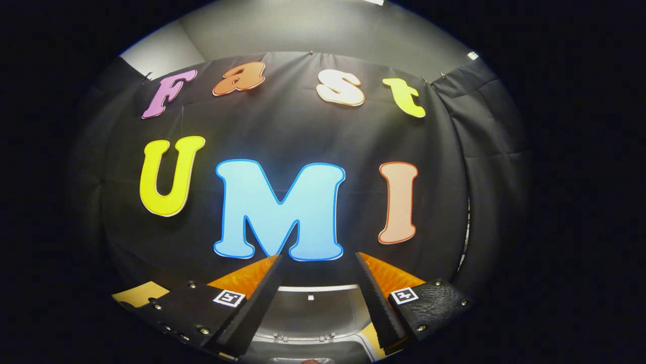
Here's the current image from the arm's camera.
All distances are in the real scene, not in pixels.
How long would a straight line from the point at [288, 257] to the point at [323, 228] be? Reply in plain English. The distance is about 12.6 cm.
Tell which is farther away: the point at [234, 168] or the point at [347, 151]. Reply in plain English. The point at [347, 151], I'd say.
Checking: how far is the point at [288, 257] from my camera right now? Reply in plain English. The point at [288, 257] sits about 36.9 cm away.
